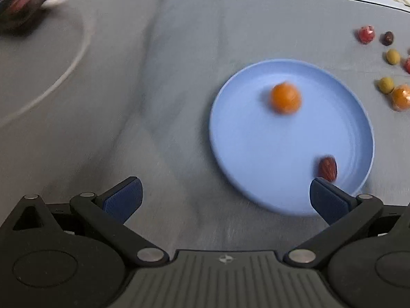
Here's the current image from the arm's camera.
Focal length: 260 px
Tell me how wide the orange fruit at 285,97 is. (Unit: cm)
4.1 centimetres.
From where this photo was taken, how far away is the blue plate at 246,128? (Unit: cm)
30.1 centimetres.
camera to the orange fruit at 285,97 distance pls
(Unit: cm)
30.2 centimetres.
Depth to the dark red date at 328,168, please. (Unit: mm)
270 millimetres.
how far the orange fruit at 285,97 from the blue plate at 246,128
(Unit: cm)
5.9 centimetres.
